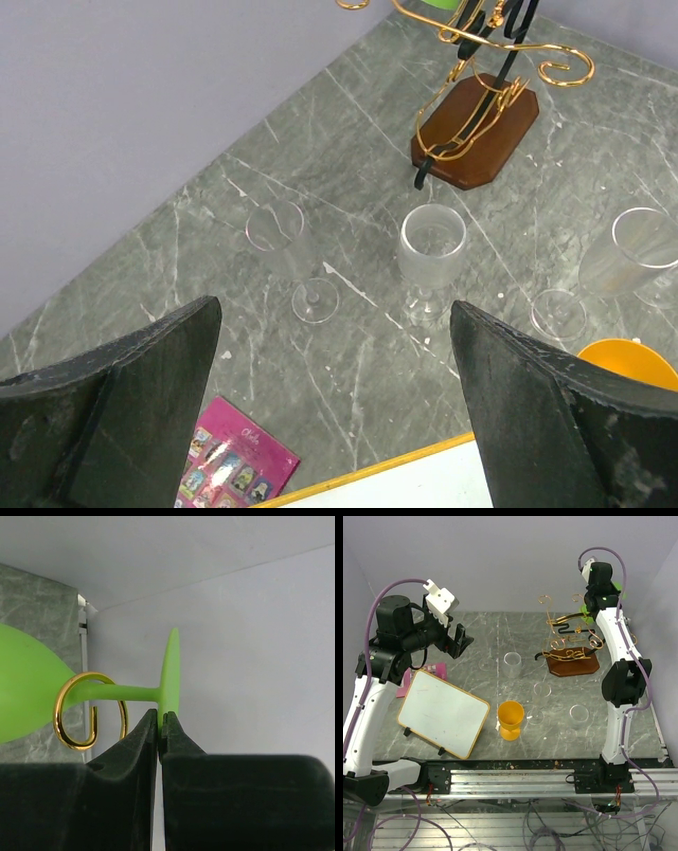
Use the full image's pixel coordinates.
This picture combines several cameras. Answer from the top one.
Do I correct left or right to get aligned with the pink card at (233, 466)? left
The pink card at (233, 466) — depth? (Unit: inches) Round it. Just the number. 19
